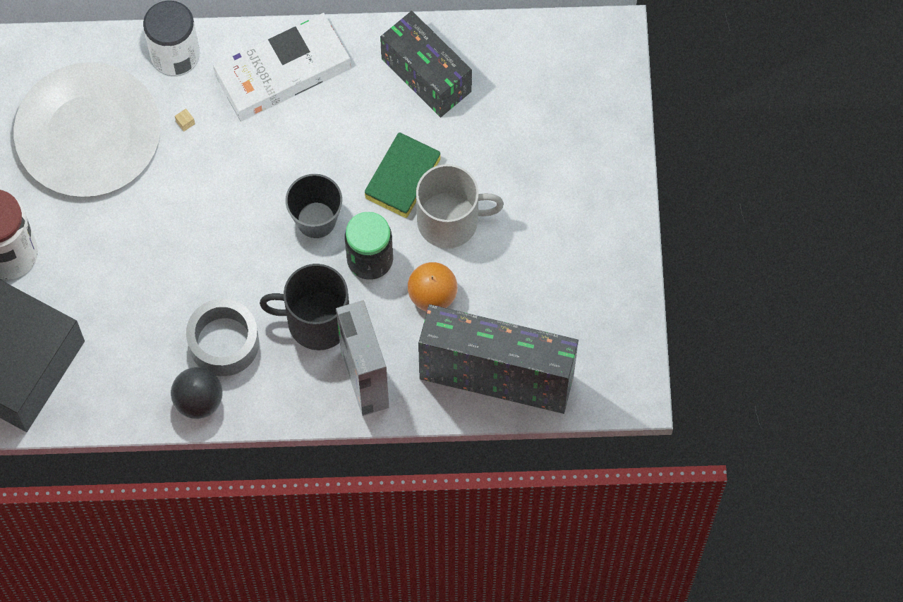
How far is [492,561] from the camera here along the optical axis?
3.610 metres

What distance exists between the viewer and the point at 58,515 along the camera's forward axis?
3.337m

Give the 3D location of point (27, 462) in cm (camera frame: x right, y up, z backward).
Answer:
(-74.4, -28.3, -478.7)

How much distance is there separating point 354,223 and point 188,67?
39.4cm

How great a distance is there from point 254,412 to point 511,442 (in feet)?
3.286

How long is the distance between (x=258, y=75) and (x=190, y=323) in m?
0.403

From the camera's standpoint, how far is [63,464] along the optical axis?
4.786m

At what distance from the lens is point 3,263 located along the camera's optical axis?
3.883 meters

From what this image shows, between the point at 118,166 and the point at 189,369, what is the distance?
1.171 ft

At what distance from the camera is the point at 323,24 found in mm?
4052

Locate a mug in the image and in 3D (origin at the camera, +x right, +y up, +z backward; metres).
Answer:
(312, 305), at (-0.201, -0.007, -3.933)

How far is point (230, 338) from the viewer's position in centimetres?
391.9

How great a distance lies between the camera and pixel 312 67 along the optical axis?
4027mm

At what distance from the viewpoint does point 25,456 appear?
4791 millimetres

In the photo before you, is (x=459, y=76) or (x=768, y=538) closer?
(x=459, y=76)

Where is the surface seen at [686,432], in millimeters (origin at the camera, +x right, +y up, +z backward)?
(414, -232, -4807)

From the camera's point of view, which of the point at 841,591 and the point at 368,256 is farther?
the point at 841,591

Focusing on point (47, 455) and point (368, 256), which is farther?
point (47, 455)
